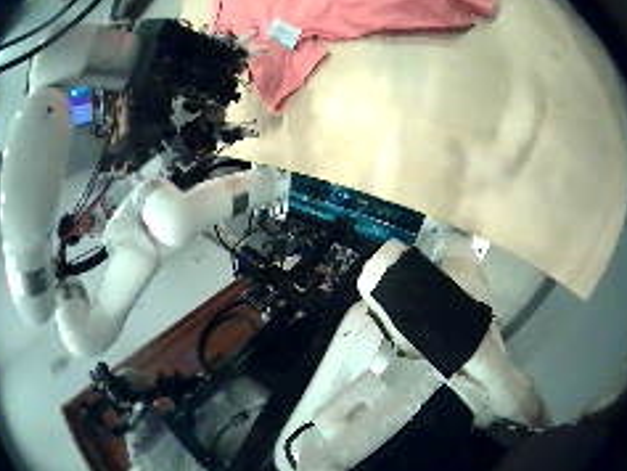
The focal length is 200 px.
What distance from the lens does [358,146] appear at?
0.335 metres

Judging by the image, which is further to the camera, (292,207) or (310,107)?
(292,207)

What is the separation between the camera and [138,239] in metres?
0.269

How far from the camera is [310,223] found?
20.58 inches

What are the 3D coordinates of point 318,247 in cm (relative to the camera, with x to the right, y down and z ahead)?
(1.0, 2.3, 38.2)

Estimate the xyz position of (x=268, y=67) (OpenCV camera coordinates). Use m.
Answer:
(-0.085, -0.350, 0.330)

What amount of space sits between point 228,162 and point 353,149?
1.399ft

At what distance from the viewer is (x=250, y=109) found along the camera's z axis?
0.409 meters

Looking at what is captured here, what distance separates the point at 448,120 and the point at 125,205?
1.878ft

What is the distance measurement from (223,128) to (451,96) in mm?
367

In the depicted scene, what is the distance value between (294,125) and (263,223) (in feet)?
0.974

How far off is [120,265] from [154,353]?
1.391 meters

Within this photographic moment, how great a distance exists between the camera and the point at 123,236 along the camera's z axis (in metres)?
0.254

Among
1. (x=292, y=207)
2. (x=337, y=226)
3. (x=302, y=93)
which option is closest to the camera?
(x=302, y=93)

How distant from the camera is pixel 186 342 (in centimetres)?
116.6

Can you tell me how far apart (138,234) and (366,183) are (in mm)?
422

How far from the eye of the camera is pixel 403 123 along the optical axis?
28.1 cm

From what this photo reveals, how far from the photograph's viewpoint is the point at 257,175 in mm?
449

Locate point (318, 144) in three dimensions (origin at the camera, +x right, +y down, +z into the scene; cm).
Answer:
(1.2, -17.8, 37.0)

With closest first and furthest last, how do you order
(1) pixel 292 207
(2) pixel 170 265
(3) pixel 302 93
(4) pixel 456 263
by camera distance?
1. (4) pixel 456 263
2. (3) pixel 302 93
3. (1) pixel 292 207
4. (2) pixel 170 265

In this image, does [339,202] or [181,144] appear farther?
[339,202]

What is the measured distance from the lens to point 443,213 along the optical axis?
0.306 m
